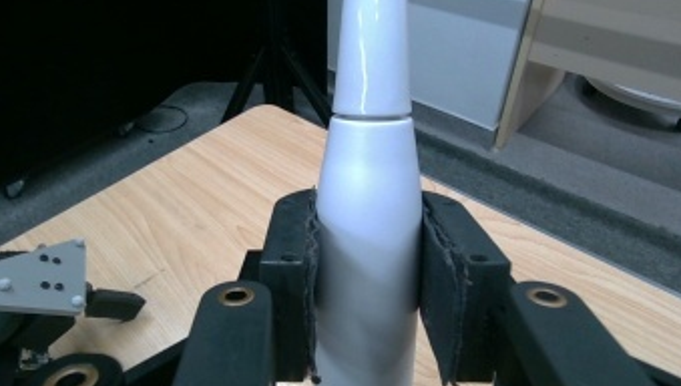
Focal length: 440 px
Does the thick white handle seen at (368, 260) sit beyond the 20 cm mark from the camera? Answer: No.
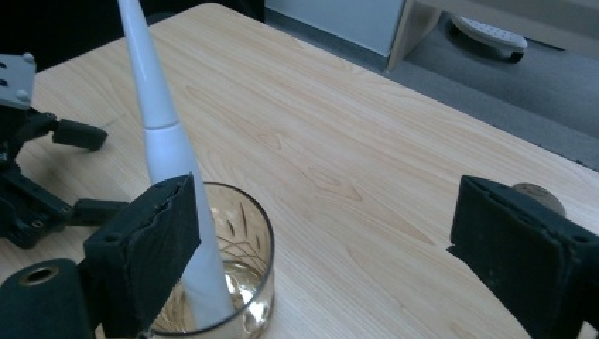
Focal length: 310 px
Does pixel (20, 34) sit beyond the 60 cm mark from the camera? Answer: Yes.
